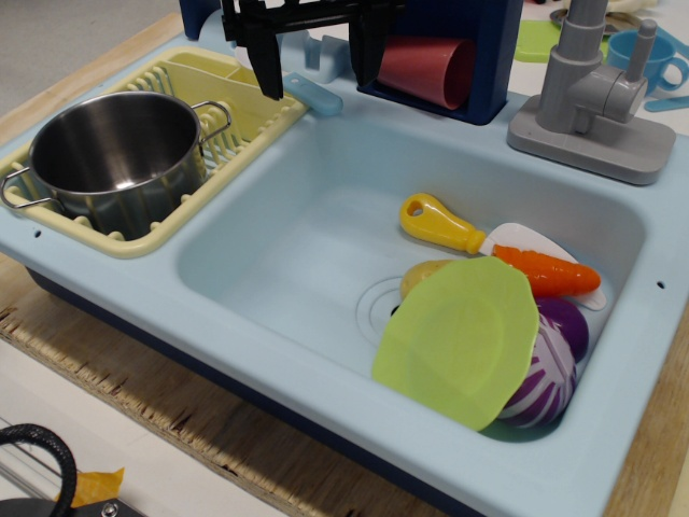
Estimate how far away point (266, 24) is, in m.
0.365
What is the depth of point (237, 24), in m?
0.362
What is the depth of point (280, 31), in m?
0.371
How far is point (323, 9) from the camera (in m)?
0.369
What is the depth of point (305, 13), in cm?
36.7
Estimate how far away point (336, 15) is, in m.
0.370
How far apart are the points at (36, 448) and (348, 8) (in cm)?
27.5
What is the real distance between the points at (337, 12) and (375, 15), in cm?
2.2
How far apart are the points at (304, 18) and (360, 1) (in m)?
0.034
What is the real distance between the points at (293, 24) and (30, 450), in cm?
25.4
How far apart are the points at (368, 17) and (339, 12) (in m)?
0.017
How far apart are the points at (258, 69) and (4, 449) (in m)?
0.235
